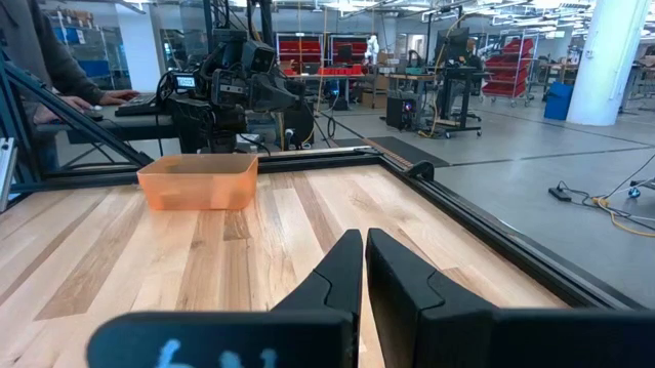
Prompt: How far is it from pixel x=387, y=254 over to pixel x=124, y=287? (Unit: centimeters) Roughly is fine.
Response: 40

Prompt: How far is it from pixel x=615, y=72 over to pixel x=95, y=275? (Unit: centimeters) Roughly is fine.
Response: 667

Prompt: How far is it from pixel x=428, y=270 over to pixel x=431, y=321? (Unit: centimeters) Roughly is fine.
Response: 2

